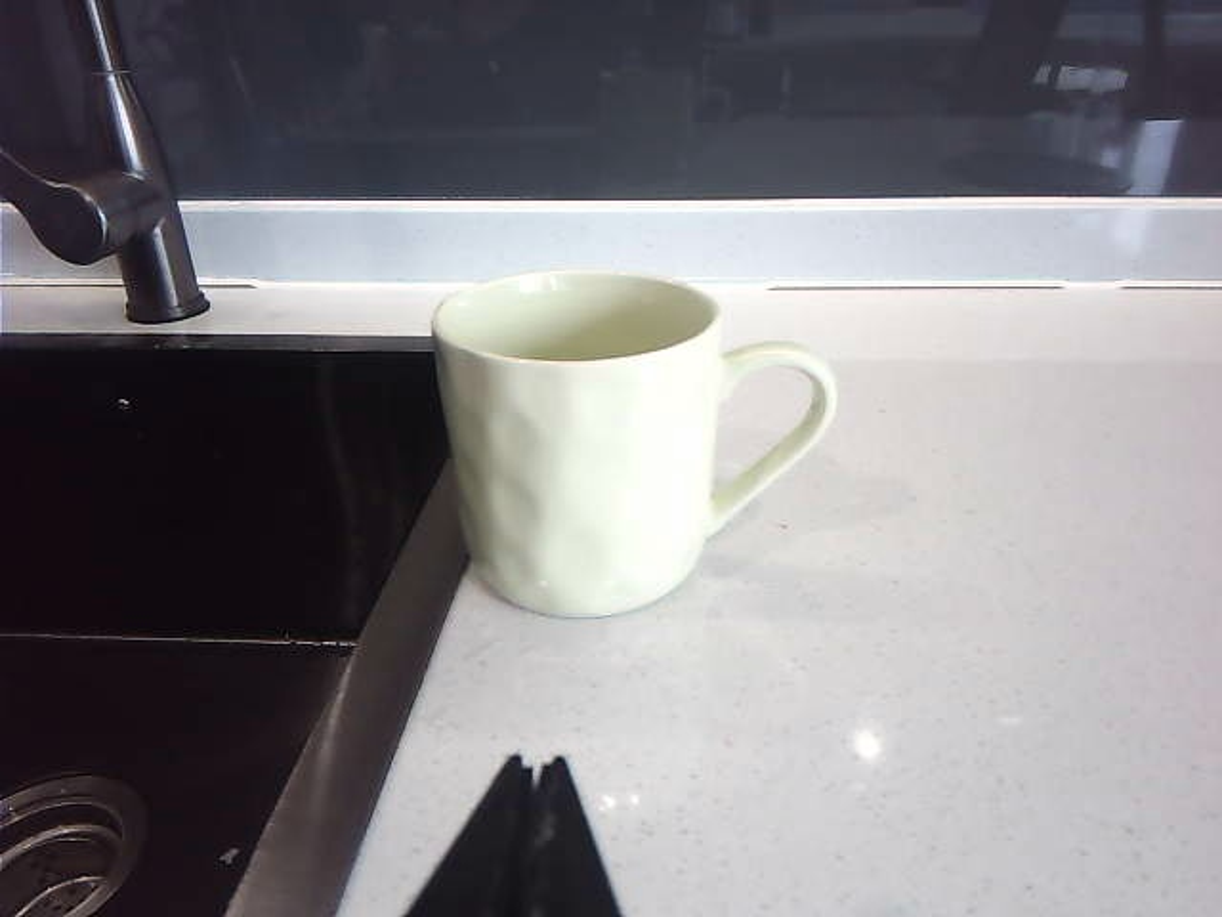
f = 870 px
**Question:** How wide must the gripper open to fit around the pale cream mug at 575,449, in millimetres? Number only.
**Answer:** 121

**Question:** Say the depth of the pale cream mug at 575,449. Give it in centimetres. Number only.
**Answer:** 24.2

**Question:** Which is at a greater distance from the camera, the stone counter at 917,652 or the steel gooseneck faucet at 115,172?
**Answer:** steel gooseneck faucet

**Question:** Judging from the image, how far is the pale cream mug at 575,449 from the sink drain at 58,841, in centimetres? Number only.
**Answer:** 16.5

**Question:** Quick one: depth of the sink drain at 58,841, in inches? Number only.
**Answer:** 8.6

